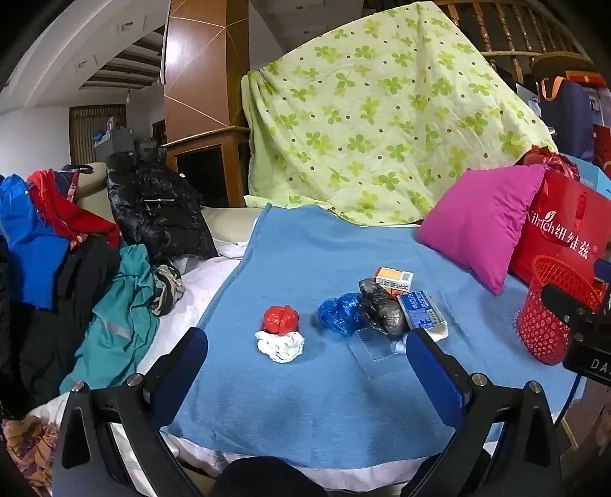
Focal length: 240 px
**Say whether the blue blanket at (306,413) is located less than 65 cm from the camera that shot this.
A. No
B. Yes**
B

